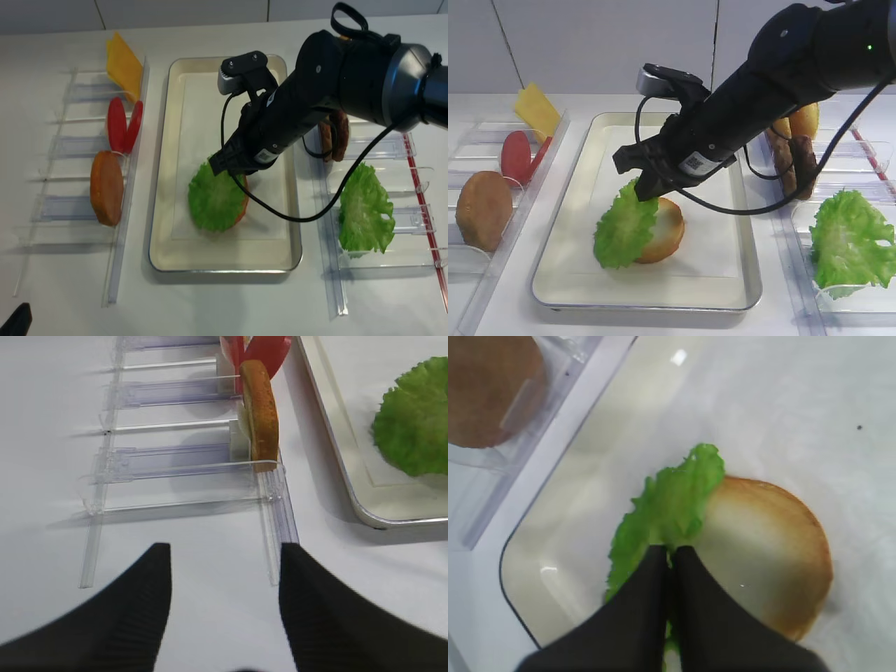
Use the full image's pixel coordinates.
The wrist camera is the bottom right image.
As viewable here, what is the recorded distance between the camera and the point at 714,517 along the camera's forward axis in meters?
0.170

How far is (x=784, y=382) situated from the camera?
177 millimetres

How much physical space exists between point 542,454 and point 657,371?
0.110 metres

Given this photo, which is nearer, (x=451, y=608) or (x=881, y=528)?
(x=881, y=528)

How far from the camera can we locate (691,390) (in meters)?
0.201

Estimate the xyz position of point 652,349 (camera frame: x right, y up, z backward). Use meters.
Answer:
(-0.013, 0.085, -0.203)

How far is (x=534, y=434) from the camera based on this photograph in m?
0.261

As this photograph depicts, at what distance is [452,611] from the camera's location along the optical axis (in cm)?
28.4

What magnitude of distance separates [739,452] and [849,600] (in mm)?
88

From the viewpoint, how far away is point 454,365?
202 millimetres

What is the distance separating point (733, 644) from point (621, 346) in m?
0.217

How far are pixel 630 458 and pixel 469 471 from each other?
0.164m

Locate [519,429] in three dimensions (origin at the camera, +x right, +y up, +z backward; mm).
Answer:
(-112, 46, -250)

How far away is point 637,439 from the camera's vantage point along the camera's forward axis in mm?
215

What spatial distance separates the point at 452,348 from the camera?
0.647 feet

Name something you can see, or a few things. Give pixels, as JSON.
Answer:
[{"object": "frilly green leaf", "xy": [672, 504]}]

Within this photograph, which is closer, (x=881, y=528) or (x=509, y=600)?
(x=881, y=528)

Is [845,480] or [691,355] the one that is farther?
[691,355]
